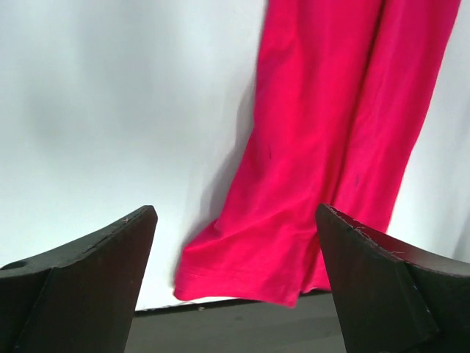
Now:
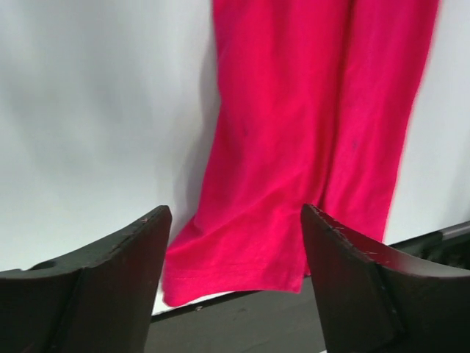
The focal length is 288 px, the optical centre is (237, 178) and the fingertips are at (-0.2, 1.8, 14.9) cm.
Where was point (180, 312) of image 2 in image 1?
[184, 309]
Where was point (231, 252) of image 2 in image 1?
[239, 259]
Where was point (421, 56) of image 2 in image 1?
[421, 113]
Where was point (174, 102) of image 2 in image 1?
[215, 125]
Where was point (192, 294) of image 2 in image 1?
[200, 292]
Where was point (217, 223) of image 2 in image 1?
[234, 229]
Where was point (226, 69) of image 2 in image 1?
[261, 105]
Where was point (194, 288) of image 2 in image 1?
[202, 287]
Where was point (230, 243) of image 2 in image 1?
[239, 251]
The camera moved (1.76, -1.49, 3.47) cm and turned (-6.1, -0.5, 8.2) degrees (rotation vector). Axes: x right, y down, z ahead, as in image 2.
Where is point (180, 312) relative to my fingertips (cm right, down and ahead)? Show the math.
In image 1: (184, 309)
Lens distortion: small
Corrected for the turn = (184, 309) rotated by (6.1, 0.5, -8.2) degrees = (205, 279)
Parallax in y = 279 - 312 = -33 px
Pixels from centre = 279 - 178 = 101 px
Depth = (focal length * move down - pixels from centre * move ahead) / parallax = (288 * (-1.49) - 101 * 3.47) / (-33) = (-429.12 - 350.47) / (-33) = -779.59 / (-33) = 23.6 cm
Right of the camera = (x - centre x) * depth / focal length = (180 - 237) * 23.6 / 288 = -4.7 cm
Down from the camera = (y - centre y) * depth / focal length = (312 - 178) * 23.6 / 288 = 11.0 cm
Offset = (right, down, depth) - fingertips = (-4.7, 11.0, 23.6) - (-0.2, 1.8, 14.9) = (-4.5, 9.2, 8.7) cm
Between the fingers? no
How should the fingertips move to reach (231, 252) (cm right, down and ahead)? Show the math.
In image 1: (239, 259)
Lens distortion: small
Corrected for the turn = (239, 259) rotated by (6.1, 0.5, -8.2) degrees = (251, 226)
Parallax in y = 226 - 252 = -26 px
Pixels from centre = 226 - 178 = 48 px
Depth = (focal length * move down - pixels from centre * move ahead) / parallax = (288 * (-1.49) - 48 * 3.47) / (-26) = (-429.12 - 166.56) / (-26) = -595.68 / (-26) = 22.9 cm
Right of the camera = (x - centre x) * depth / focal length = (231 - 237) * 22.9 / 288 = -0.5 cm
Down from the camera = (y - centre y) * depth / focal length = (252 - 178) * 22.9 / 288 = 5.9 cm
Offset = (right, down, depth) - fingertips = (-0.5, 5.9, 22.9) - (-0.2, 1.8, 14.9) = (-0.3, 4.1, 8.0) cm
Between the fingers? no
